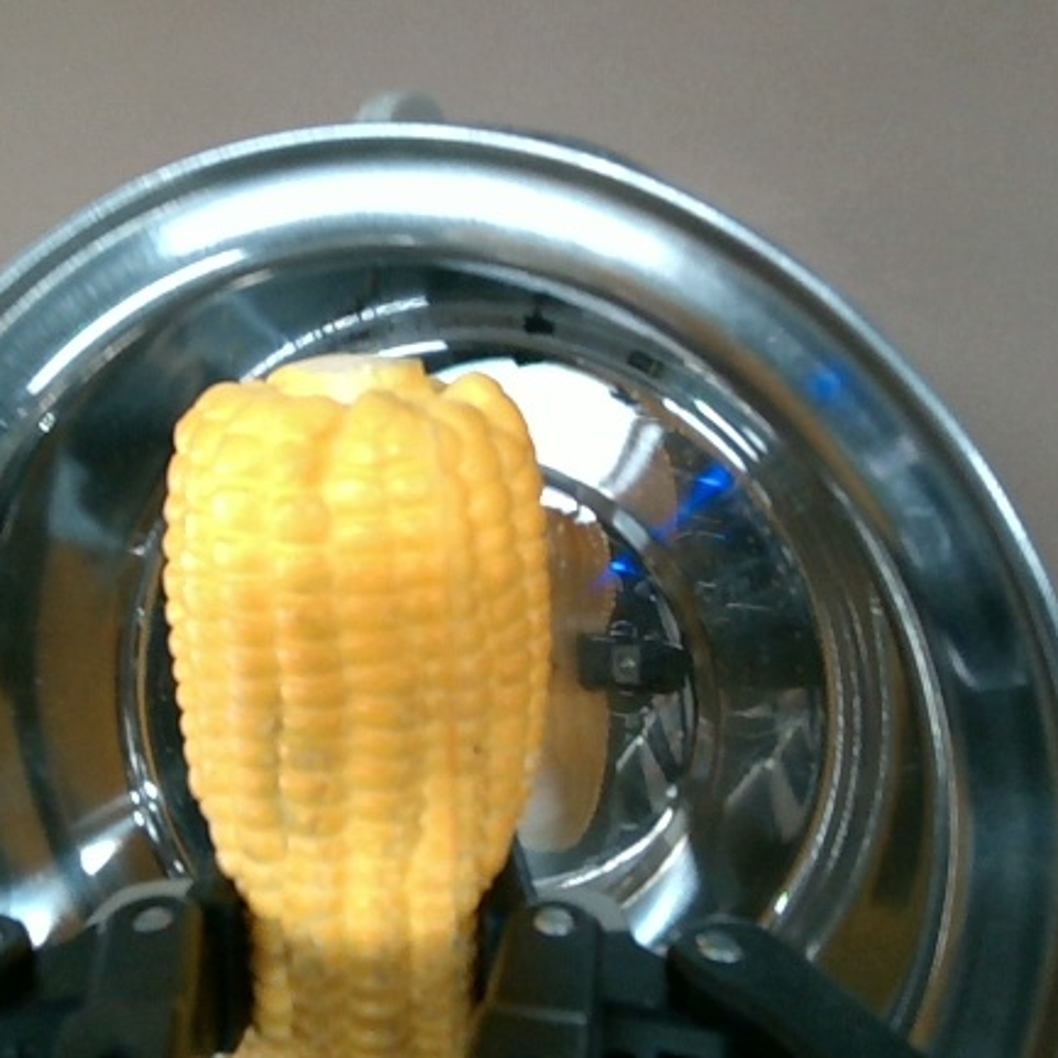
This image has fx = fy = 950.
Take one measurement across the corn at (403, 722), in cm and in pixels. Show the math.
Physical size ≈ 4.4 cm
Edge pixels: (182, 722), (541, 722)
Size in pixels = 541 - 182 = 359 px
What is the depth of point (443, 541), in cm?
10.7
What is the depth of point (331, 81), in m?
0.307
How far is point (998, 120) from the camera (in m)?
0.257
